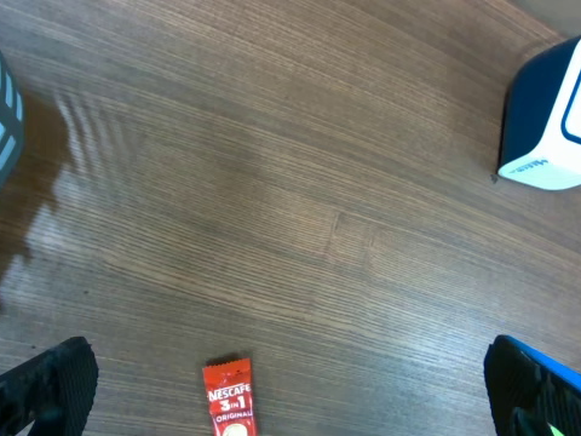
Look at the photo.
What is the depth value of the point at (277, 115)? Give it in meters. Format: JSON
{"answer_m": 0.324}
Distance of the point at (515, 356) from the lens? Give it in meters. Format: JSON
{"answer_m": 0.083}
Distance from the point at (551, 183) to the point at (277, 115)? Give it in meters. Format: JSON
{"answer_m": 0.272}
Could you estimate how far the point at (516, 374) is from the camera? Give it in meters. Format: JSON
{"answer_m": 0.082}
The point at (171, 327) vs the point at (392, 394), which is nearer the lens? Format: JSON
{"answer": "point at (171, 327)"}
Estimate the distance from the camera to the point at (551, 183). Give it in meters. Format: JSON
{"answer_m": 0.375}
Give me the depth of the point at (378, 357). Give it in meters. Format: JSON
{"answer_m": 0.327}
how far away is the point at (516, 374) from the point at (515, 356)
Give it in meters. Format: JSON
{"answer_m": 0.004}
